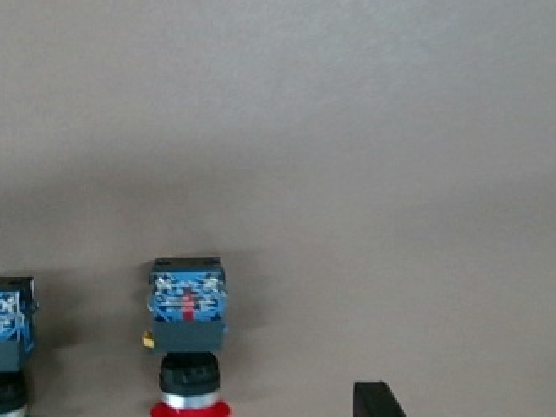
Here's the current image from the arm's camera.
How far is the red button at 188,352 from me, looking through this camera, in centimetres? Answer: 30.5 centimetres
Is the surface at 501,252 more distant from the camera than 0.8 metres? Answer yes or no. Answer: no
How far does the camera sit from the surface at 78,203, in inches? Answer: 12.5 inches
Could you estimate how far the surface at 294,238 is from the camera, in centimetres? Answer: 33.0 centimetres
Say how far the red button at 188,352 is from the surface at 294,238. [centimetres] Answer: 7.6 centimetres
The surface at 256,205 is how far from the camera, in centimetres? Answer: 32.6 centimetres
